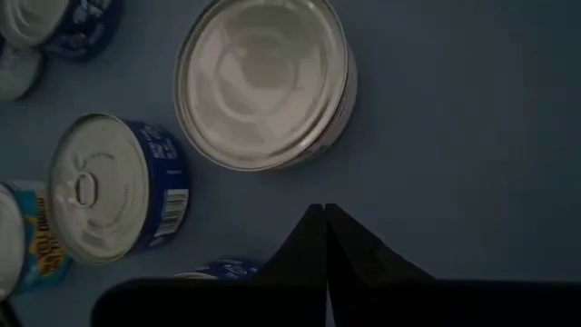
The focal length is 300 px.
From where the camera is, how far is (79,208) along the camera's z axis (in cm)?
17.3

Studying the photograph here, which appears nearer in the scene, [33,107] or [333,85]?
[333,85]

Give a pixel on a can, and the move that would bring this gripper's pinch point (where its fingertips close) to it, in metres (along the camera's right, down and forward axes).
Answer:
[263,82], offset (-0.024, -0.057, 0.026)

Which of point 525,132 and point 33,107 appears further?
point 33,107

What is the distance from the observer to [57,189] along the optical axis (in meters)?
0.180

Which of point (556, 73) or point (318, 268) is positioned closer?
point (318, 268)

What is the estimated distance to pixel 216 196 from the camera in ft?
0.590

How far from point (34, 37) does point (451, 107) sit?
25.7cm

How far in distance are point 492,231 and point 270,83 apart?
4.68 inches

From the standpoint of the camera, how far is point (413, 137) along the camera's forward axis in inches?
5.54

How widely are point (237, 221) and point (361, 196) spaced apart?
0.074 m

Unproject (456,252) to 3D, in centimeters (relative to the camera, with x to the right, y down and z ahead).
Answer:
(7.5, 4.0, 13.3)

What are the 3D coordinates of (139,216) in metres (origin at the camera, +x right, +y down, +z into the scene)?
(-0.083, 0.028, 0.158)

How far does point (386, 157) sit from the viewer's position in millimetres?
145

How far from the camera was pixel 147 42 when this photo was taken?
0.202 metres

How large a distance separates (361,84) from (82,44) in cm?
19.5

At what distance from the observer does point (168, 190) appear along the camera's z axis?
0.166 metres

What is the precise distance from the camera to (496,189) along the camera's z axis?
0.128m
